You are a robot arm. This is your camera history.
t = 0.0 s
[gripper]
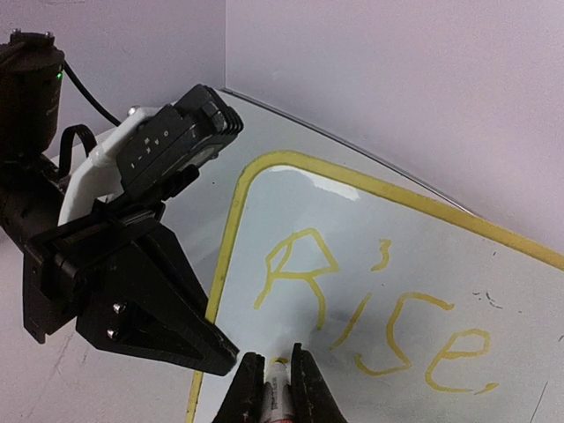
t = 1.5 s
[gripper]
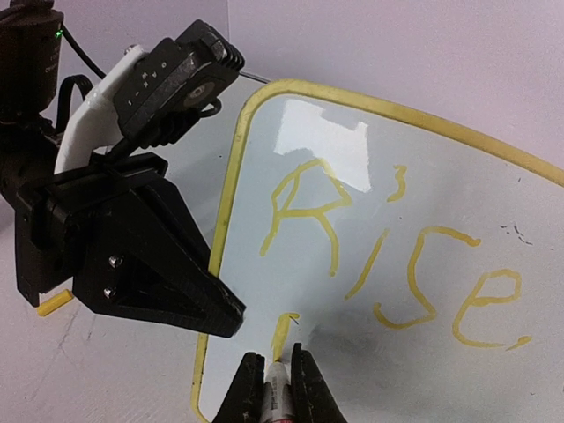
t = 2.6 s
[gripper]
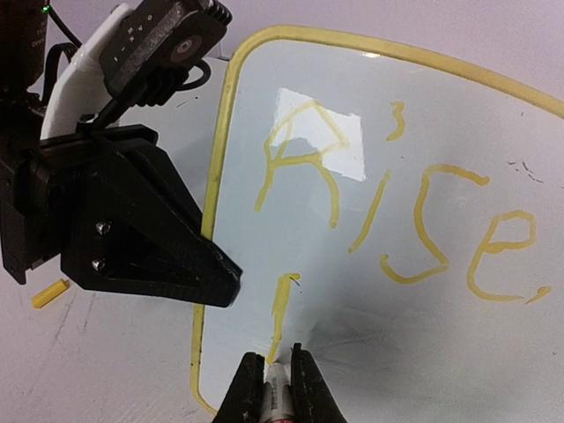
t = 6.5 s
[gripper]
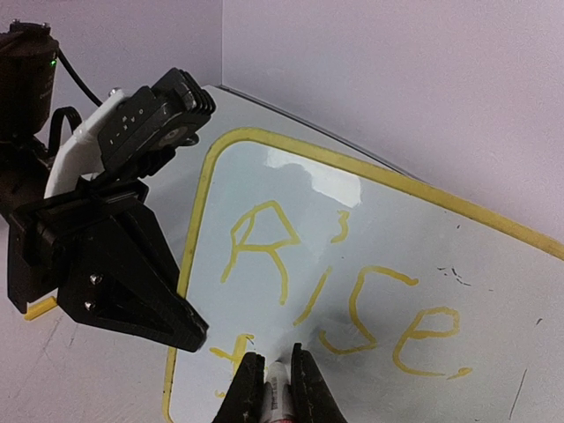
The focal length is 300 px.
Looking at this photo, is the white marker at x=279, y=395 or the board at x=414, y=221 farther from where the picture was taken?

The board

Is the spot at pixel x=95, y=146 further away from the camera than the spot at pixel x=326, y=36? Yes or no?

No

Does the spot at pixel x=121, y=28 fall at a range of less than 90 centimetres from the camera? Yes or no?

Yes

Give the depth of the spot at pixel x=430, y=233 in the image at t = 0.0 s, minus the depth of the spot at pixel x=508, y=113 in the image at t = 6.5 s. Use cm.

-22.5 centimetres

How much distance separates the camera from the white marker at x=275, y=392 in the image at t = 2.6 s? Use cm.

7.6 centimetres

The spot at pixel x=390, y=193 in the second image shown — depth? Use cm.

10.1 centimetres

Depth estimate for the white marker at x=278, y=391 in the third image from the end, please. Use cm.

7.6 centimetres

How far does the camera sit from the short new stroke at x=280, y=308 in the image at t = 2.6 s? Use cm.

12.6 centimetres

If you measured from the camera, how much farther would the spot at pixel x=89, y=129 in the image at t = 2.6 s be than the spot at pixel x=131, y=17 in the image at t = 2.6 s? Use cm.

3.6 centimetres

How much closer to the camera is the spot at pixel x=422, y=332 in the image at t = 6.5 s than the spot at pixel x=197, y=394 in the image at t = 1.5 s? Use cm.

5.4 centimetres

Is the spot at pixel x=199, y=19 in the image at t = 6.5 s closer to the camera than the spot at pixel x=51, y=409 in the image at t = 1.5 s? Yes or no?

No

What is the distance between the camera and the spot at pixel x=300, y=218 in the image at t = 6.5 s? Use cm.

12.1 centimetres

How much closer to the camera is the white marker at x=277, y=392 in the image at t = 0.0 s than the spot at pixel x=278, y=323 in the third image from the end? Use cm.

5.4 centimetres

